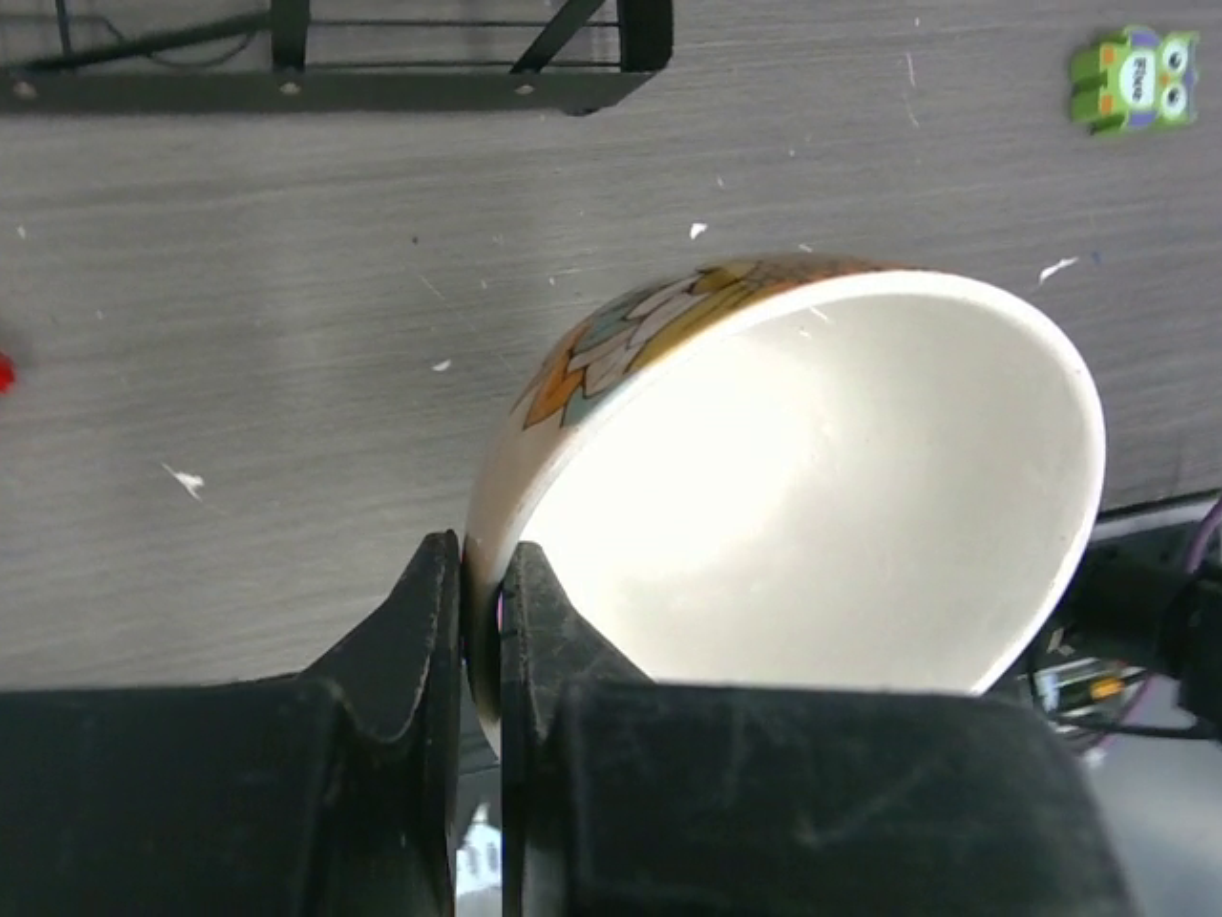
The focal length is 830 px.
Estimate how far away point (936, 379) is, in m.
0.150
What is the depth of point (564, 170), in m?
0.403
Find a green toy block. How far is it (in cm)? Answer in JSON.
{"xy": [1135, 75], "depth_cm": 45.5}
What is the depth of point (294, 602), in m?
0.395
